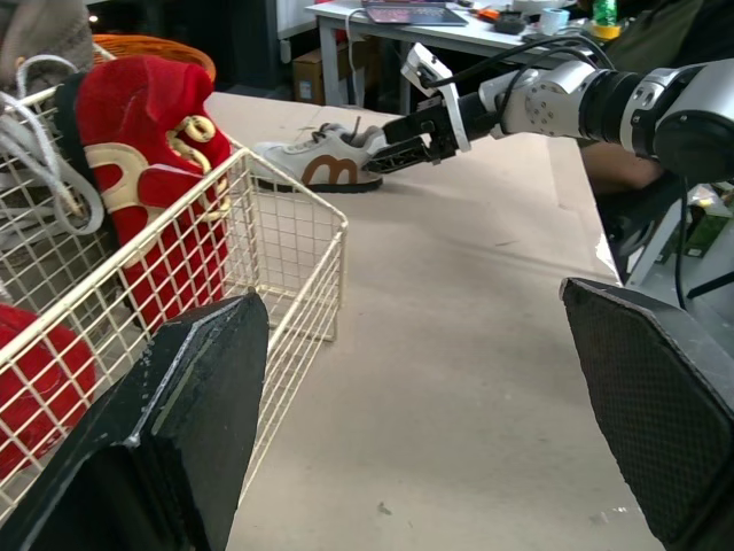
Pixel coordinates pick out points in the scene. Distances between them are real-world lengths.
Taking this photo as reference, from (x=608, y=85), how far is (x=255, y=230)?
0.952ft

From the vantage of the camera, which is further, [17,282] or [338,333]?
[338,333]

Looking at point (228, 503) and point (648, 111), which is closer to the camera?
point (228, 503)

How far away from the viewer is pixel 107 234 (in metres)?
0.243

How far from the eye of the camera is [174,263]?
24.5cm

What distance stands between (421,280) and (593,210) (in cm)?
23.8

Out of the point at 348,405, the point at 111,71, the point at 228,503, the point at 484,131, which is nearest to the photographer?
the point at 228,503

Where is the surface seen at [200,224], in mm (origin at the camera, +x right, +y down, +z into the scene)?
(-97, -25, 252)

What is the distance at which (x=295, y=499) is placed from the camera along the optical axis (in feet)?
0.820

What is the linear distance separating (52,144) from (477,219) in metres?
0.377

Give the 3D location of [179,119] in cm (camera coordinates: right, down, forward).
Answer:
(-9.4, -7.2, 21.8)

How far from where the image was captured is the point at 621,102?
0.340m

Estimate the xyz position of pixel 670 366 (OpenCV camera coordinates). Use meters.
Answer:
(0.044, 0.015, 0.066)

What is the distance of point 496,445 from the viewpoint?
0.281 metres

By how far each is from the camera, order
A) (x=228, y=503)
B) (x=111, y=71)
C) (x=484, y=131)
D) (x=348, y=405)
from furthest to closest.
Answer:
(x=484, y=131)
(x=348, y=405)
(x=111, y=71)
(x=228, y=503)

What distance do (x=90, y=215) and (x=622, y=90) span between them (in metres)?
0.367

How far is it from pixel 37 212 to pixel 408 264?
0.285m

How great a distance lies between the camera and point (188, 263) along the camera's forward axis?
0.828ft

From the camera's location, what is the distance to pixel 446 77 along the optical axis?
42.8 cm

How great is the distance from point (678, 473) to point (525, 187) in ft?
1.655

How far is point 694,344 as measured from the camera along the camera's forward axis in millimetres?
66

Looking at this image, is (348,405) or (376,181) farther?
(376,181)

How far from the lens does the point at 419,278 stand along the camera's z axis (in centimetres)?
40.4
